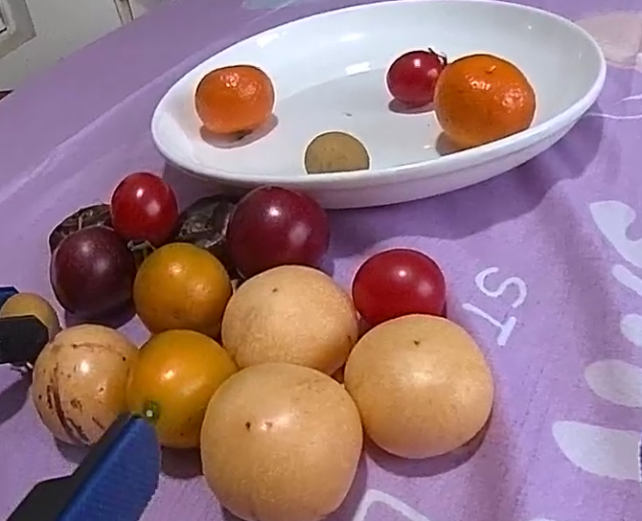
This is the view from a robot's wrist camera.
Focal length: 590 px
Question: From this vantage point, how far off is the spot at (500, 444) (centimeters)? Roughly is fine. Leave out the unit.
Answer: 16

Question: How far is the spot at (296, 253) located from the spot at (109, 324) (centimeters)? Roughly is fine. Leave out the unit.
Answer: 9

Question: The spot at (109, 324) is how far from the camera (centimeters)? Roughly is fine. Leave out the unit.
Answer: 25

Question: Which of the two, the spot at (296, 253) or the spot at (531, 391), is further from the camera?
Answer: spot at (296, 253)

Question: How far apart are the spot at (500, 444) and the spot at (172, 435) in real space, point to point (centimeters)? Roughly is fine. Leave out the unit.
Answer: 10

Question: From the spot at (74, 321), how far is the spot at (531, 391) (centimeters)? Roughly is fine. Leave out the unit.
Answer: 20

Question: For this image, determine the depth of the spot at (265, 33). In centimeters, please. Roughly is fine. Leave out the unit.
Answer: 41

